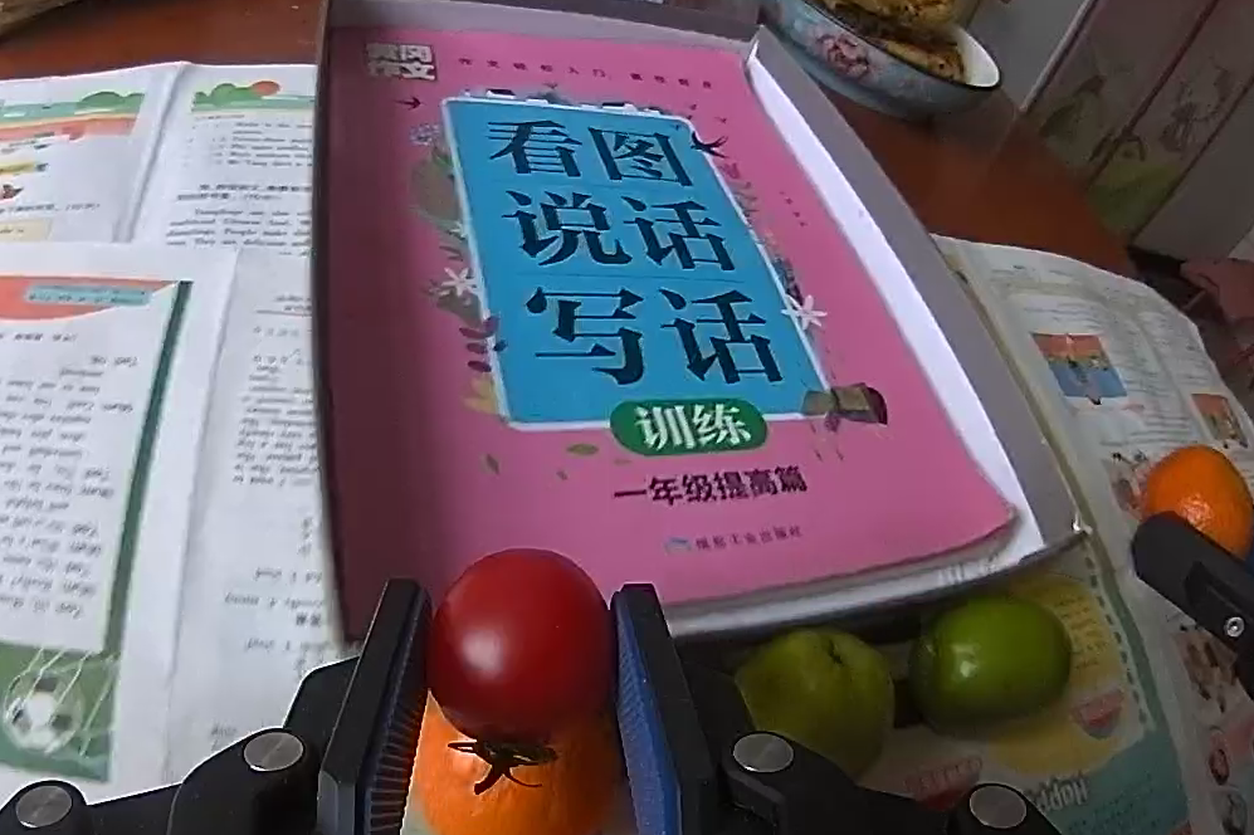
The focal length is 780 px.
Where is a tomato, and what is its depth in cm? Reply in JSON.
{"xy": [518, 658], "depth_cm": 10.3}
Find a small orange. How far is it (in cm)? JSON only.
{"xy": [1189, 483], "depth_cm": 15.0}
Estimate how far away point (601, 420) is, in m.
0.224
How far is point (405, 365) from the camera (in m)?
0.219
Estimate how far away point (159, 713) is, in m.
0.157
